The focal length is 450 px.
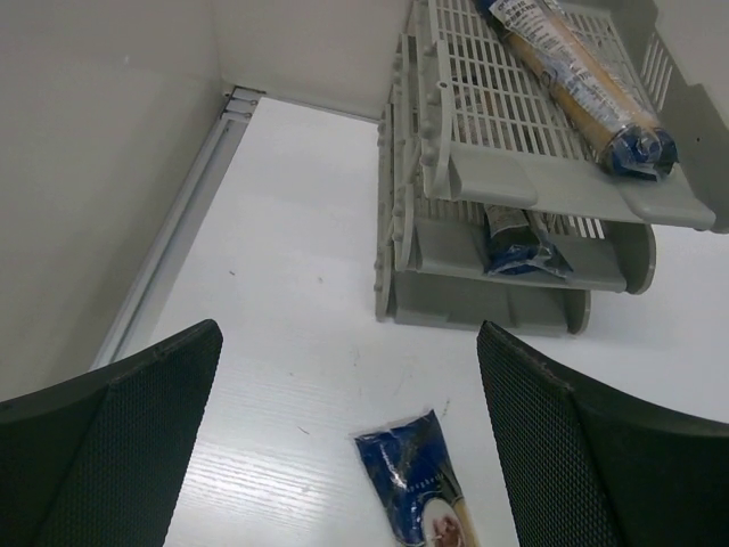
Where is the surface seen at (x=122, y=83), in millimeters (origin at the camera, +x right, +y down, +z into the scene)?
(-231, -185, 422)

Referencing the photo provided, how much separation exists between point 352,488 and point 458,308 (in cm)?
22.6

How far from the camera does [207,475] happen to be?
40.4 cm

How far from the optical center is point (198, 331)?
0.428ft

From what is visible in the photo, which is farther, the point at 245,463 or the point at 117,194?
the point at 117,194

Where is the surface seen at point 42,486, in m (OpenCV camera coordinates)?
(-0.050, 0.032, 0.068)

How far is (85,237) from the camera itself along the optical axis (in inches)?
16.63

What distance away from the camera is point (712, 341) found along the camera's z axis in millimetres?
565

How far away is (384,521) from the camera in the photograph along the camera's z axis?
0.407 meters

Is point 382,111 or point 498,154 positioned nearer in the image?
point 498,154

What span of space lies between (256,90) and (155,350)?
0.665 m

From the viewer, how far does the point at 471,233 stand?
441 millimetres

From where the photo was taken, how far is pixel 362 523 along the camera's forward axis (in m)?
0.403

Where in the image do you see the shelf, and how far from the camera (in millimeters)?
(455, 171), 332 millimeters

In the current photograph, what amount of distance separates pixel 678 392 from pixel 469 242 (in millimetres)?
327

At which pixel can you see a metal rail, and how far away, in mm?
(171, 241), 545 mm

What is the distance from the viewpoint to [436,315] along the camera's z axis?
0.506 m

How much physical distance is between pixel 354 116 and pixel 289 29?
150mm

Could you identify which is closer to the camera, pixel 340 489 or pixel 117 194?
pixel 340 489
